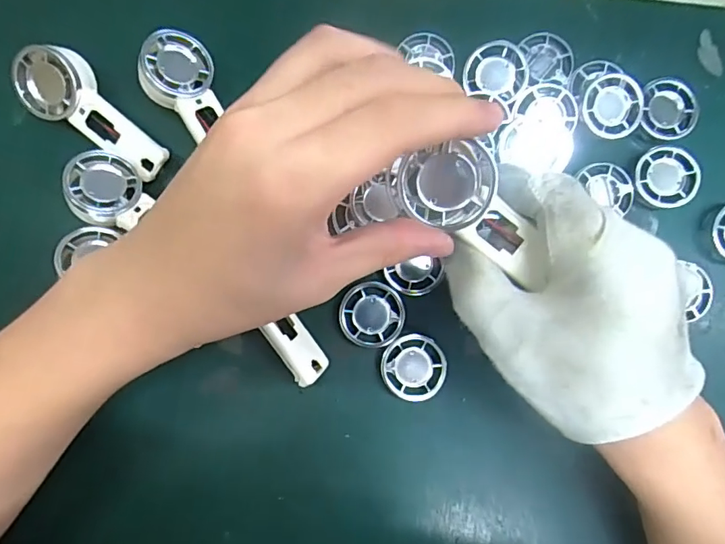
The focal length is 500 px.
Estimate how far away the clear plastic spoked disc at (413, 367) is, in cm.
30.3
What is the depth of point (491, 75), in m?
0.304
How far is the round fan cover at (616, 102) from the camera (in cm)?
31.1
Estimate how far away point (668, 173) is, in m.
0.307
